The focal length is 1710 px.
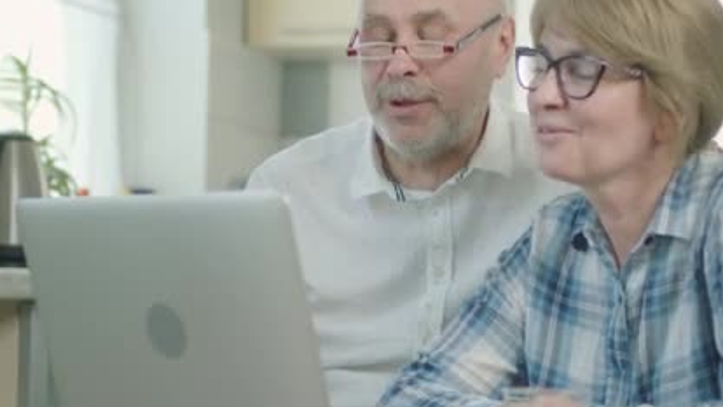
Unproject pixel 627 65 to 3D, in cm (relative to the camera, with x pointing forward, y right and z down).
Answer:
(156, 24, -13)

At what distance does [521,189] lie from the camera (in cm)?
211

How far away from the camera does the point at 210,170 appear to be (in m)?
4.37

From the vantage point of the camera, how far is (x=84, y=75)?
4290 mm

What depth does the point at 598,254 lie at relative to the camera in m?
1.66

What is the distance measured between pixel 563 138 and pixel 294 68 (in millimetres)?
3387

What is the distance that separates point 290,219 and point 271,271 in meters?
0.05

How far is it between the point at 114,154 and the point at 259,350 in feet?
10.5

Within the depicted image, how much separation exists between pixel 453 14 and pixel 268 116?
2.72 metres

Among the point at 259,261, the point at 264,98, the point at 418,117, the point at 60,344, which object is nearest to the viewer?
the point at 259,261

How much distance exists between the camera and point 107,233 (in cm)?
135

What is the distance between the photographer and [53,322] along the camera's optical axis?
4.82 feet

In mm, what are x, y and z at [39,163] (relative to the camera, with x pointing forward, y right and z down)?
(2758, -517, -64)

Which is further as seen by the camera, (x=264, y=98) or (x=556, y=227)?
(x=264, y=98)

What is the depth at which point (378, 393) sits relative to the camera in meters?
2.03

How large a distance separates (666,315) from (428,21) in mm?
642

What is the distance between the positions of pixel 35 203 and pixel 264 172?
2.77ft

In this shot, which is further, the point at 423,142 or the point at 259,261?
the point at 423,142

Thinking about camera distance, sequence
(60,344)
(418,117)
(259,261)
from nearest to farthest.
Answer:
(259,261), (60,344), (418,117)

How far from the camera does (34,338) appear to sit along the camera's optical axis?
241cm

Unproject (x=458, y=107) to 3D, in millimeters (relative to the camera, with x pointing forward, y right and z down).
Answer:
(2083, 118, -117)

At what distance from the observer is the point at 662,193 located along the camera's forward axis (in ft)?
5.28

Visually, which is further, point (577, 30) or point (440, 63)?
point (440, 63)
